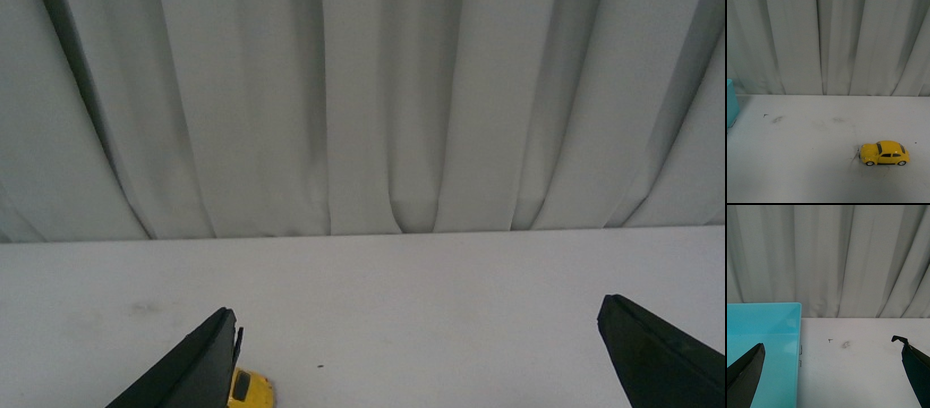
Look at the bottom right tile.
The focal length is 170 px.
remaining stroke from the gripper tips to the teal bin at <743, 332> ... 12 in
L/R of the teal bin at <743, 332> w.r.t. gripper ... Left
